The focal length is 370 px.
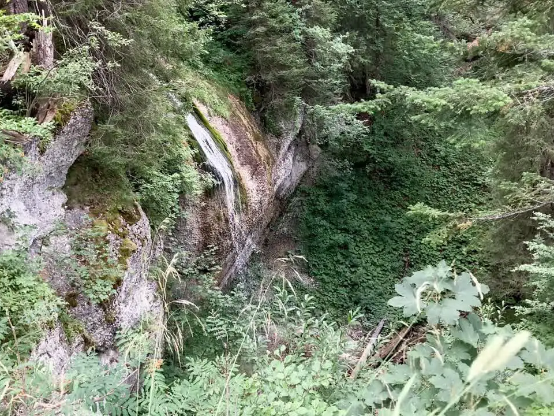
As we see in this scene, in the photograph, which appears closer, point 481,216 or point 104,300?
point 104,300

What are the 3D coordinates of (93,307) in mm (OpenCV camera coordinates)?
(-2100, 1133, 4080)

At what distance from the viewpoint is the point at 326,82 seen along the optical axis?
9.50 m

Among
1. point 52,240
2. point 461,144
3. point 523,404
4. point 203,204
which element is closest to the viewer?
point 523,404

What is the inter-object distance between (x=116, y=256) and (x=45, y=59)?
8.14 feet

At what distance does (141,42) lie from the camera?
4663mm

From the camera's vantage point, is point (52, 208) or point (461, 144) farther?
point (461, 144)

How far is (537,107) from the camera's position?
426 centimetres

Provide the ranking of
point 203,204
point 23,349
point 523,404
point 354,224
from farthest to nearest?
point 354,224, point 203,204, point 23,349, point 523,404

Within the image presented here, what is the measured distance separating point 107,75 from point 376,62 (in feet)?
30.8

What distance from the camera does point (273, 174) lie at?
9306 millimetres

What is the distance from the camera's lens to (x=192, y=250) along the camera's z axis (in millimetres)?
6568

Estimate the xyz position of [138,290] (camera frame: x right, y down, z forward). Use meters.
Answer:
(-1.81, 1.07, 4.67)

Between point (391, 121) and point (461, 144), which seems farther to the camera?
point (391, 121)

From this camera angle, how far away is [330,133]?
10.7 metres

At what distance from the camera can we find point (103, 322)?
163 inches

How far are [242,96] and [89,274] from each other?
627 cm

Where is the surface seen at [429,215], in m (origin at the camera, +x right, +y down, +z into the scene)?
(2.39, 0.12, 6.09)

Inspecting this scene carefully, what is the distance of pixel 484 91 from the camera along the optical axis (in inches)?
168

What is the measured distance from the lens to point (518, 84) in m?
4.54

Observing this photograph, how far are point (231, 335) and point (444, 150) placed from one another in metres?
12.2

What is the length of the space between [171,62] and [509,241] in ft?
22.2

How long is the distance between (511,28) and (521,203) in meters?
2.52
